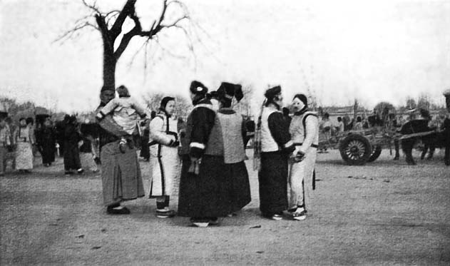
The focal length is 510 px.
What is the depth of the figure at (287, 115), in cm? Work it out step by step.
Edges: (284, 107), (289, 124)
Real size ≈ 37.2 cm
Size in the image = √((289 - 284)² + (124 - 107)²) = 18 px
Depth = focal length × real size / size in the image = 510 × 37.2 / 18 = 1054.0 cm
